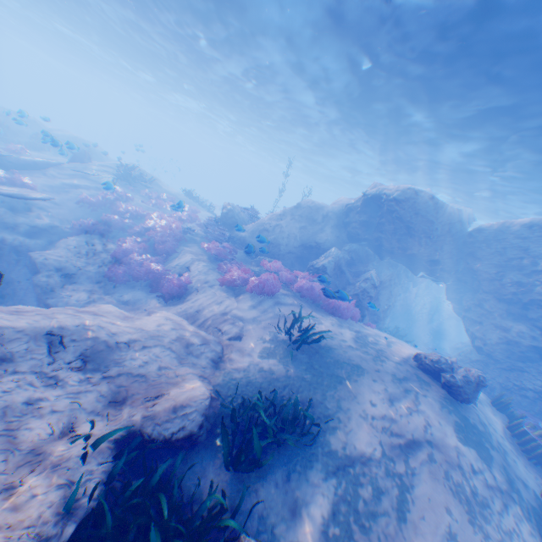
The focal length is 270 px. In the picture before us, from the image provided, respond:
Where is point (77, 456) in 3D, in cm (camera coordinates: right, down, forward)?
(-280, 268, 392)

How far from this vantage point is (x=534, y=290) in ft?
38.8

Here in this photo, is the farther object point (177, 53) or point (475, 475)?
point (177, 53)

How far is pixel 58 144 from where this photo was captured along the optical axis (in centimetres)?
1205

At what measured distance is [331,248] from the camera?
594 inches

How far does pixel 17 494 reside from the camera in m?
3.37

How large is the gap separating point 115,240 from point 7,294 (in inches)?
197

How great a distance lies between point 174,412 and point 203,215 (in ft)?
64.7

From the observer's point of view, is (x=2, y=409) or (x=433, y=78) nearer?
(x=2, y=409)

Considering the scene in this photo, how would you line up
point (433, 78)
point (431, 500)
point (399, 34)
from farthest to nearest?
point (433, 78)
point (399, 34)
point (431, 500)

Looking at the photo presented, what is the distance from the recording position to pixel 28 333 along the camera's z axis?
514cm

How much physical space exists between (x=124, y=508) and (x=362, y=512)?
3963mm

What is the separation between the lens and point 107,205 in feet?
54.1

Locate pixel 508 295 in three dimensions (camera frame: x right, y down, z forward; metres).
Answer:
(11.11, 1.13, 12.67)

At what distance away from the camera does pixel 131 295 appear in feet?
36.6

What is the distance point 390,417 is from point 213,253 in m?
9.56

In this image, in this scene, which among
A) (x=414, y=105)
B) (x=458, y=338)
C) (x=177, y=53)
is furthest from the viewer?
(x=458, y=338)

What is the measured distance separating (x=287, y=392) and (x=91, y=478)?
408 centimetres

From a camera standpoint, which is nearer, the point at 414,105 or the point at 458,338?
the point at 414,105

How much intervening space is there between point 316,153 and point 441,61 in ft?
74.6

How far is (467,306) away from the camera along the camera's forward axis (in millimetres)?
15312

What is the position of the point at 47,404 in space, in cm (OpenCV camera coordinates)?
(-376, 224, 455)

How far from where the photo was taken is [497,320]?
13.0m
